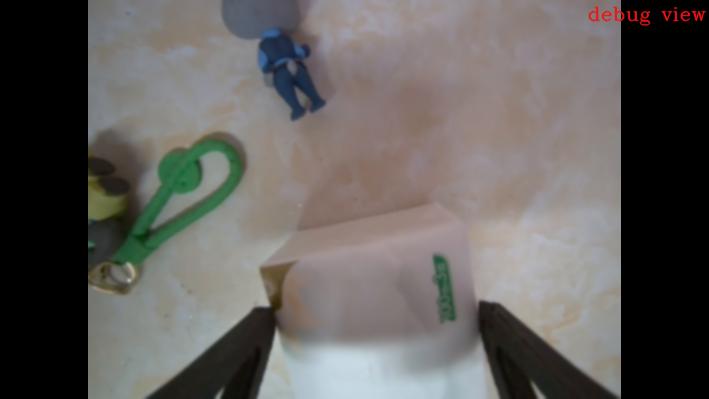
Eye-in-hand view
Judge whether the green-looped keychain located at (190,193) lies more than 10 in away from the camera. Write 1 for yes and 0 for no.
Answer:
0
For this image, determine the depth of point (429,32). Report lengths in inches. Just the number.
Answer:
4.9
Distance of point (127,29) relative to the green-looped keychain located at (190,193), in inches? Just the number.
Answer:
3.5
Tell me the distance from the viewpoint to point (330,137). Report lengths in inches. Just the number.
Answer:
5.3
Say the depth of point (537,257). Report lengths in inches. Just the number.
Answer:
5.5
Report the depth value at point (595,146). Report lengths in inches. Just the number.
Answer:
5.0
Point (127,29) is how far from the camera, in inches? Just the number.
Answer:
5.2
